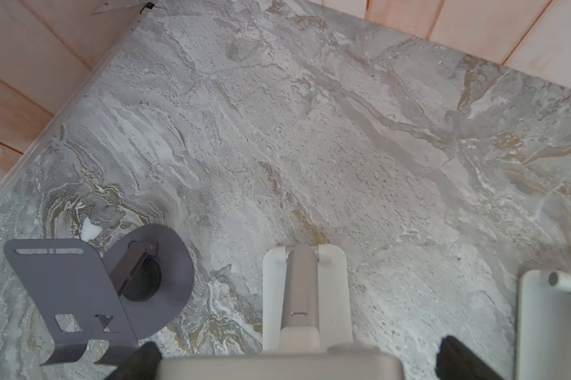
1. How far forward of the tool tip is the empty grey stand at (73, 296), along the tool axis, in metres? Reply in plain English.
The approach depth from the fingertips to the empty grey stand at (73, 296) is about 0.069 m.
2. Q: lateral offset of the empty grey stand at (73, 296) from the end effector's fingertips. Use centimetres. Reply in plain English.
Compared with the fingertips, the empty grey stand at (73, 296) sits off to the side by 13.6 cm to the left.
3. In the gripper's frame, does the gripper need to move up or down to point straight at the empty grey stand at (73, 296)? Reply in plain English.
For pointing at the empty grey stand at (73, 296), the required vertical shift in the gripper's own frame is down.
